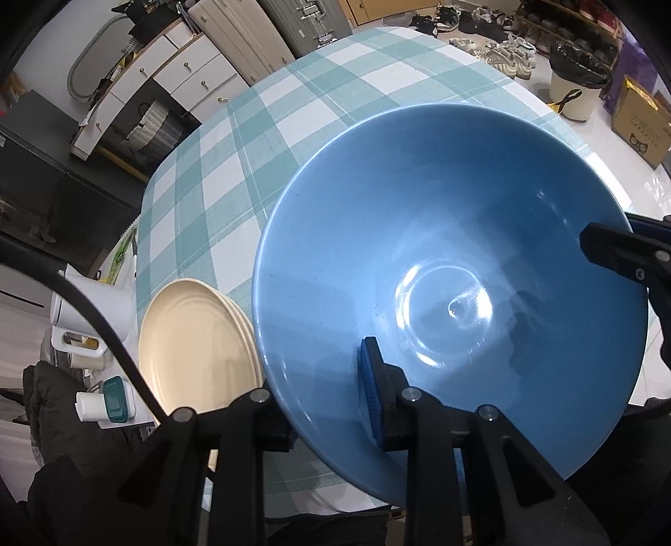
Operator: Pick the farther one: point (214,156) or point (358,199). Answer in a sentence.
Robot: Depth comparison of point (214,156) and point (358,199): the farther is point (214,156).
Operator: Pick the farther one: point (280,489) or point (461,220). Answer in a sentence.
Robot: Depth comparison of point (280,489) and point (461,220): the farther is point (280,489).
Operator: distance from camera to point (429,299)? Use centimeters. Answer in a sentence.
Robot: The estimated depth of point (429,299) from the camera is 14.0 centimeters.
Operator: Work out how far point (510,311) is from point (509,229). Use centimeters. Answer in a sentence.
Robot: The 3D distance between point (510,311) and point (509,229) comes to 4.8 centimeters.
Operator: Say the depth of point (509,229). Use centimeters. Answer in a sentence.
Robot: Point (509,229) has a depth from the camera of 12.4 centimeters.
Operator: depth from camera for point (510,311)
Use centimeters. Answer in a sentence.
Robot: The distance from the camera to point (510,311) comes out to 12.3 centimeters.
